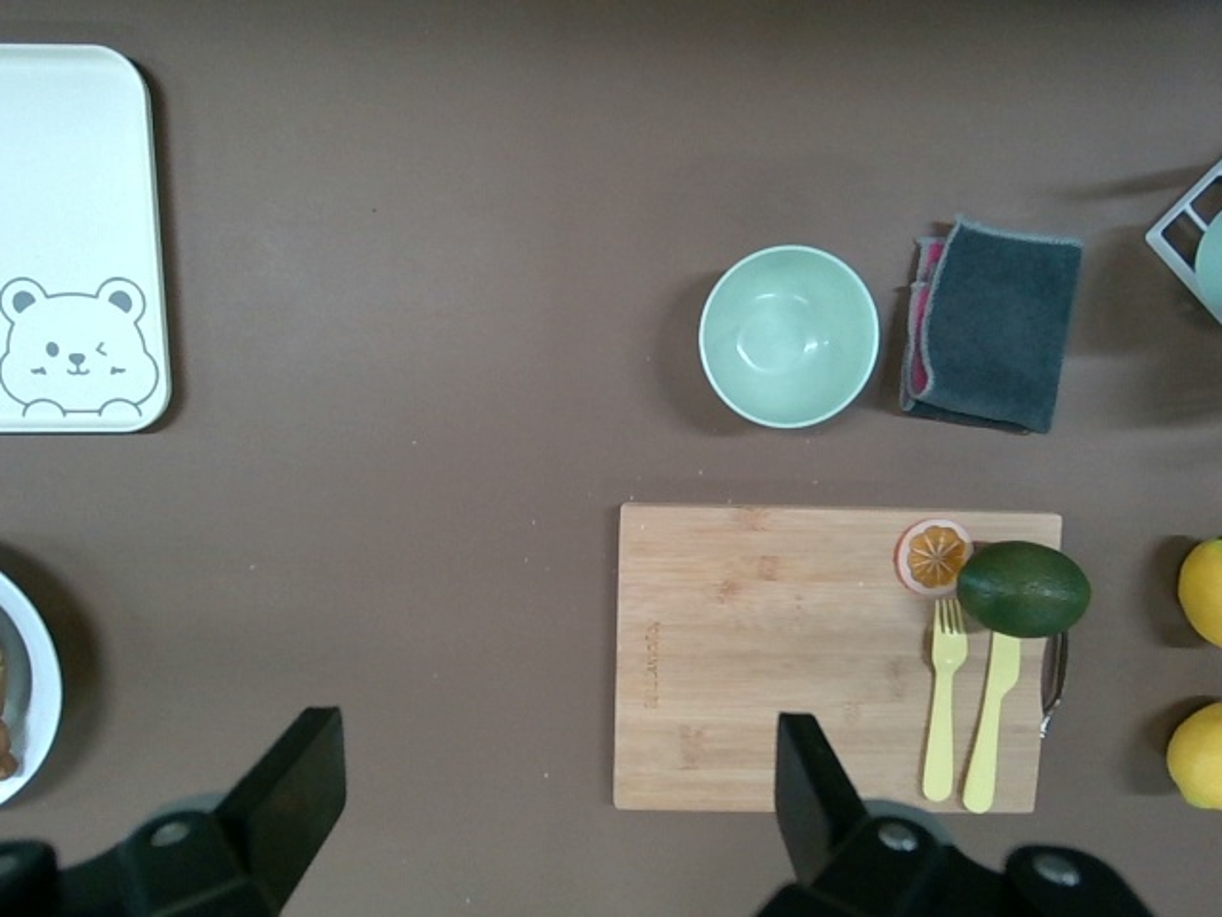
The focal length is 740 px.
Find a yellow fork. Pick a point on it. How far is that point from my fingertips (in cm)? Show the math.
Where the fingertips would meet: pixel (566, 731), depth ≈ 16.4 cm
Yellow fork: pixel (948, 654), depth ≈ 54.6 cm
Ahead = object depth - fingertip depth = 54.6 - 16.4 = 38.2 cm
Right of the fingertips ≈ 25.8 cm
Down from the fingertips ≈ 8.3 cm
Straight-line distance = √(ahead² + right² + down²) = √(38.2² + 25.8² + 8.3²) = 46.8 cm
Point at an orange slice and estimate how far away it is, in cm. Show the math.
Location: (936, 549)
Opposite edges: (914, 588), (948, 522)
Size in pixels = √((948 - 914)² + (588 - 522)²) = 74 px
Actual size ≈ 5.5 cm
Depth = focal length × actual size / size in pixels = 740 × 5.5 / 74 = 55.0 cm
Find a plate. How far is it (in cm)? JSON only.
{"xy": [35, 682], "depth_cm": 53.8}
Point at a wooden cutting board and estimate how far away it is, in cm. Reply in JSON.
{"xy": [760, 612], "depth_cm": 55.0}
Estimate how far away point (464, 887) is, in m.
0.589
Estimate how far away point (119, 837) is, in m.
0.583
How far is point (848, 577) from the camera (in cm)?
54.8
